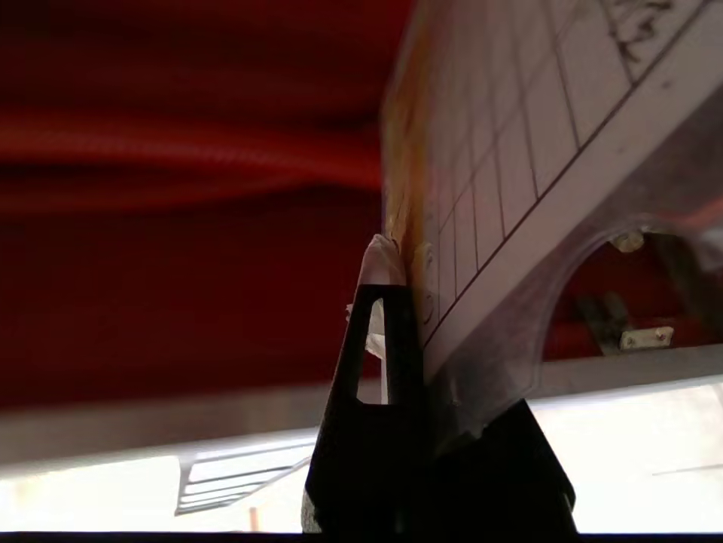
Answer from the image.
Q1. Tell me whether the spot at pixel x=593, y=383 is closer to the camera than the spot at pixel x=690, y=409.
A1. yes

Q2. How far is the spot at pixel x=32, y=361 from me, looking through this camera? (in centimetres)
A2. 20.0 cm

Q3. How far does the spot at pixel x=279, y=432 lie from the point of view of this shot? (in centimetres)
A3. 19.5 cm

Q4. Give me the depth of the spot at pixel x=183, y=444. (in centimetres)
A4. 18.3 cm

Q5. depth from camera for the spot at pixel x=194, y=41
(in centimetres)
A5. 18.8 cm

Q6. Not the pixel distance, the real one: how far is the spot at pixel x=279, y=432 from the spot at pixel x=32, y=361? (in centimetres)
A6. 10.7 cm

